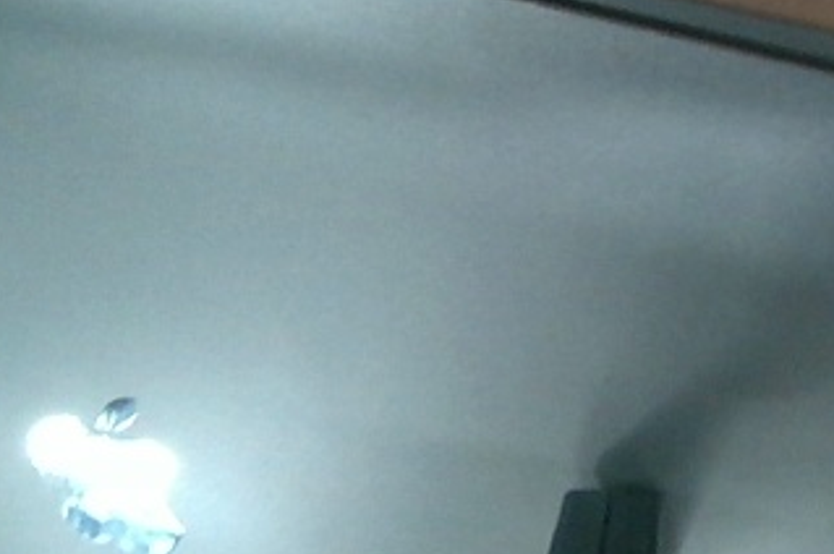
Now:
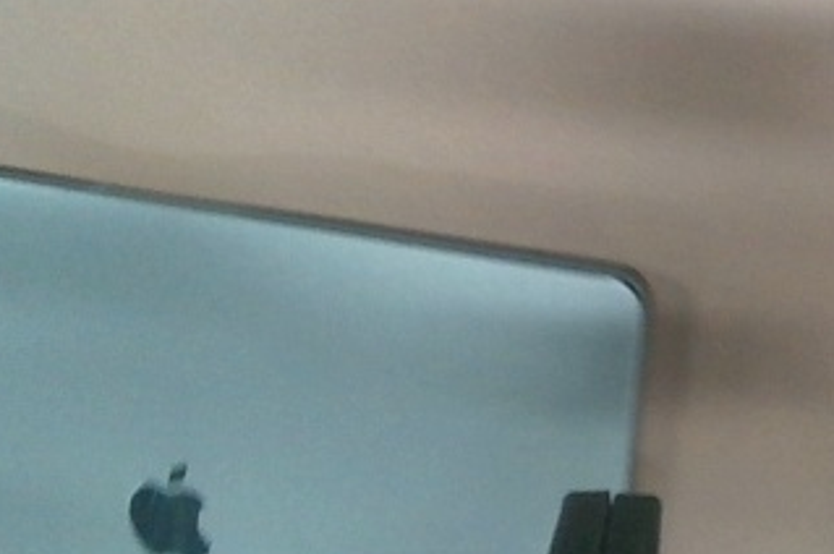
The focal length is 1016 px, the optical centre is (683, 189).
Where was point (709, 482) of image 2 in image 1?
out of view
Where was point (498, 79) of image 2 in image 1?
out of view
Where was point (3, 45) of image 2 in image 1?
out of view
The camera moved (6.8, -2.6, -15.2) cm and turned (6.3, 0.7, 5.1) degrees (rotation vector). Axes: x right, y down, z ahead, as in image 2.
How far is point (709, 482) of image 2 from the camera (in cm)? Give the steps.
Match in image 1: out of view, so can't triangulate
Depth by eye ≈ 31.0 cm
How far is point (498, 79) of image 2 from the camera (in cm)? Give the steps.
Match in image 1: out of view, so can't triangulate
Depth by eye ≈ 29.1 cm
